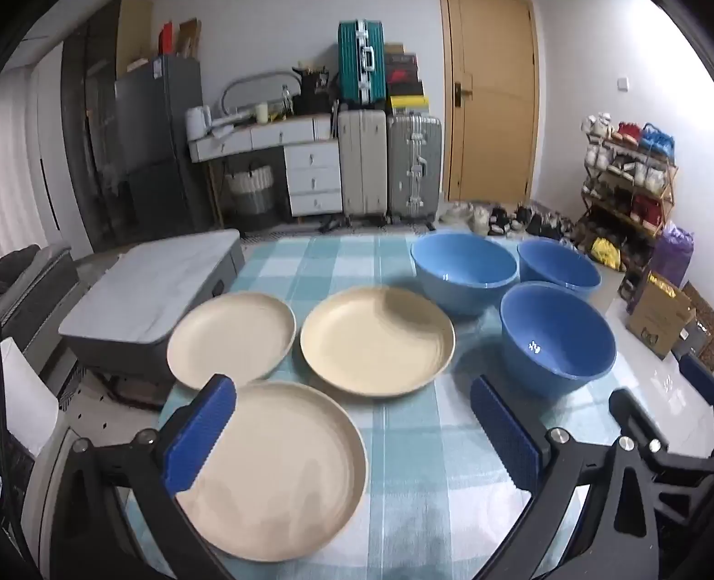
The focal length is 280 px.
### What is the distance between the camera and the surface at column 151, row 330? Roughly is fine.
About 52 cm from the camera.

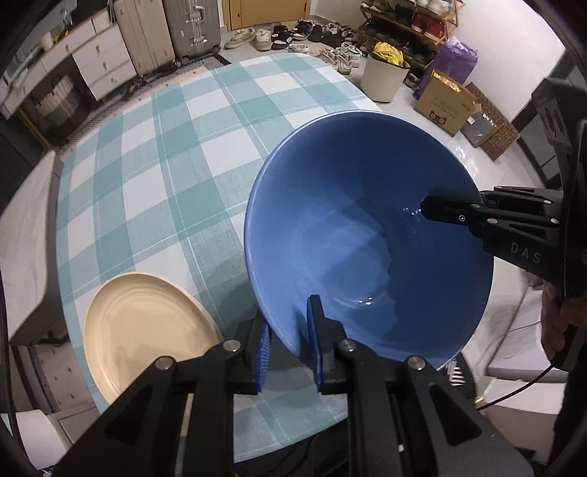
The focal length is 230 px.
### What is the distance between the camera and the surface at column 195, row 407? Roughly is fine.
About 5 cm from the camera.

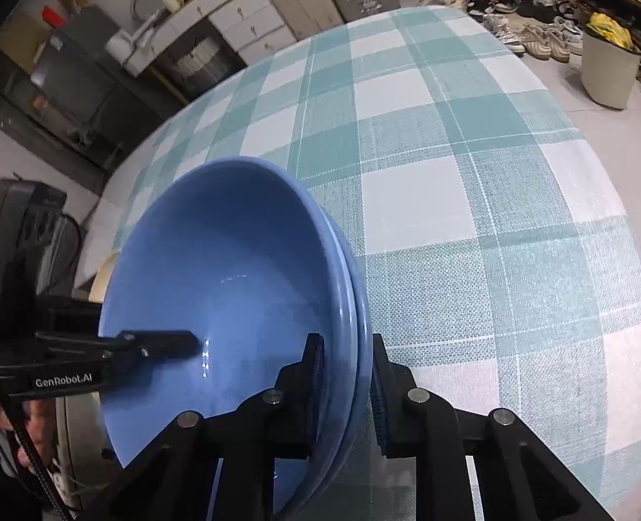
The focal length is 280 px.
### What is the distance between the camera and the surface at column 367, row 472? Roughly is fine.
About 13 cm from the camera.

